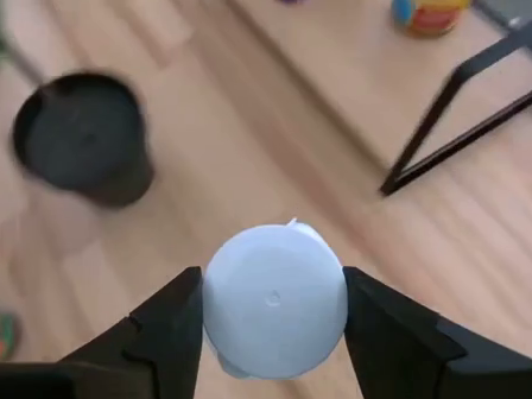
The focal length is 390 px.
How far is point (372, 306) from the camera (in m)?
0.083
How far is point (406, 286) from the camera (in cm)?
36.3
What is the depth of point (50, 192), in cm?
43.1
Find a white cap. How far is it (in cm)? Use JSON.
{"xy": [274, 291], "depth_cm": 10.3}
